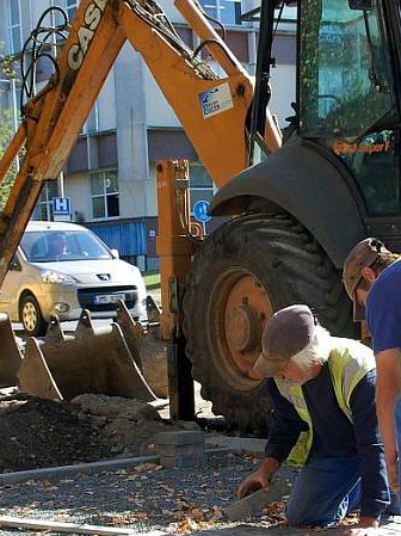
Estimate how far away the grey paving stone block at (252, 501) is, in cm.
662.1
